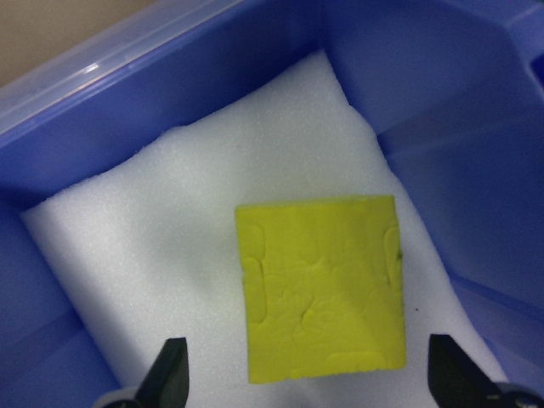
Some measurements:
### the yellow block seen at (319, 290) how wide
5.6 cm

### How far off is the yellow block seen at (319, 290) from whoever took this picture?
Approximately 13.9 cm.

